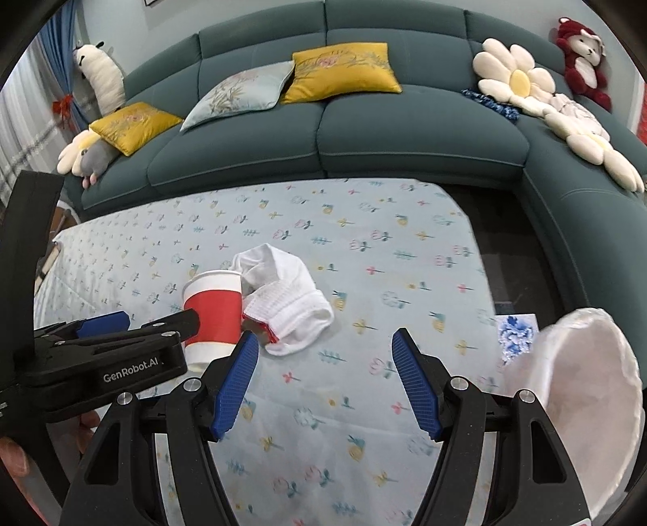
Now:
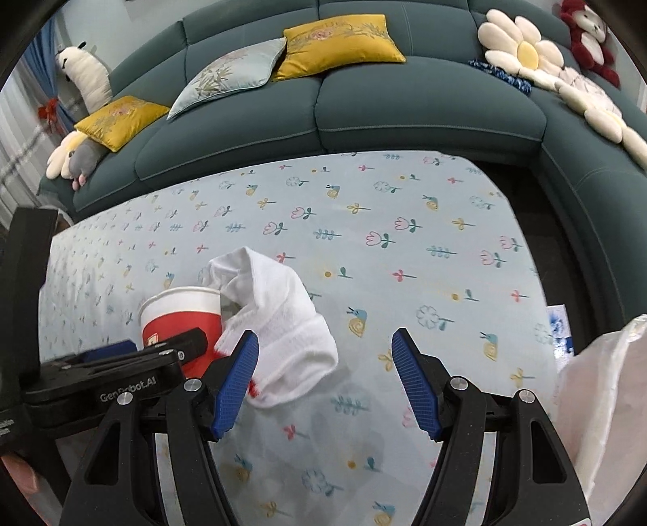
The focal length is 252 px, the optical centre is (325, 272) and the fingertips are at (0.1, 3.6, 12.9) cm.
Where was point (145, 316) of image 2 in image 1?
[186, 292]
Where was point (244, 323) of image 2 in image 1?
[267, 291]
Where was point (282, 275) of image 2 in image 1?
[293, 262]
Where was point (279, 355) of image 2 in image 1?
[292, 314]
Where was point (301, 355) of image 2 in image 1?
[308, 314]
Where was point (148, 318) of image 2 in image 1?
[188, 294]
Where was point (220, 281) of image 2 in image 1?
[242, 269]
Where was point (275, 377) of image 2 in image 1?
[289, 330]
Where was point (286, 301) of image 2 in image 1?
[296, 278]
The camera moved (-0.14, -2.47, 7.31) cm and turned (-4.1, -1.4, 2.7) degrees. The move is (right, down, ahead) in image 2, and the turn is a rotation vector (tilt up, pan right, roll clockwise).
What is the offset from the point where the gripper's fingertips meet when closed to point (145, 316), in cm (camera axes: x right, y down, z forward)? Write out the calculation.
Same point in image 1: (186, 292)
Lens distortion: too large to triangulate
Depth by eye: about 15.0 cm
Right of the camera: about -13.3 cm
Down from the camera: about 3.3 cm
Offset = (right, down, depth) - fingertips = (-13.3, 3.3, 15.0) - (0.1, 3.6, 12.9) = (-13.4, -0.3, 2.1) cm
Between the fingers? no
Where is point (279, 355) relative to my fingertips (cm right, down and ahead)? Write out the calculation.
Same point in image 1: (292, 314)
Lens distortion: small
Without the rotation = (292, 314) rotated by (4.1, 1.4, -2.7) degrees = (300, 297)
Disparity in y = 297 - 355 = -58 px
Pixels from centre = 297 - 272 = 25 px
Depth = (focal length * move down - pixels from centre * move ahead) / disparity = (252 * (-2.47) - 25 * 7.31) / (-58) = (-622.44 - 182.75) / (-58) = -805.19 / (-58) = 13.9 cm
Right of the camera: about -2.6 cm
Down from the camera: about 4.8 cm
Offset = (right, down, depth) - fingertips = (-2.6, 4.8, 13.9) - (0.1, 3.6, 12.9) = (-2.7, 1.2, 1.0) cm
Between the fingers? maybe
